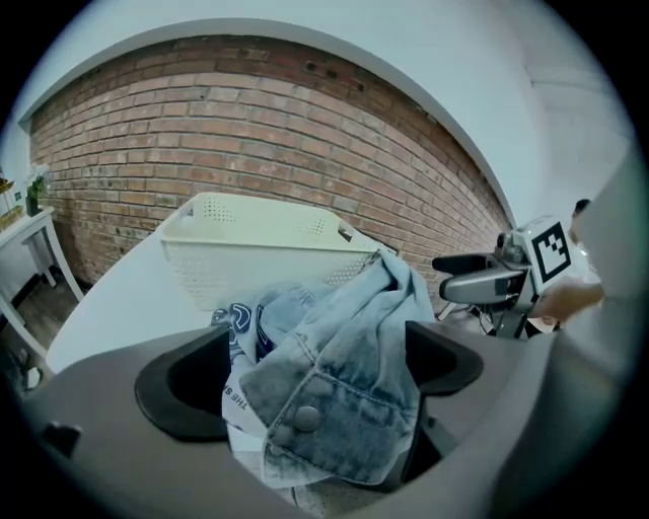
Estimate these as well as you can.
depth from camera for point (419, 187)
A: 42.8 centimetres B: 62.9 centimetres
B: 62.9 centimetres
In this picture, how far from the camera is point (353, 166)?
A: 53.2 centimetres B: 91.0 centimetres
A: 53.2 centimetres
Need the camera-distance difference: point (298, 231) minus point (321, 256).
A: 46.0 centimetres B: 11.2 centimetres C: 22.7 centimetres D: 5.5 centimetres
C: 22.7 centimetres
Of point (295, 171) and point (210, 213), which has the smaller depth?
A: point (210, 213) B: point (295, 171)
A: point (210, 213)
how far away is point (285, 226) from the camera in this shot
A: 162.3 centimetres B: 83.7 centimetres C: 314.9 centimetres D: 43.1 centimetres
D: 43.1 centimetres
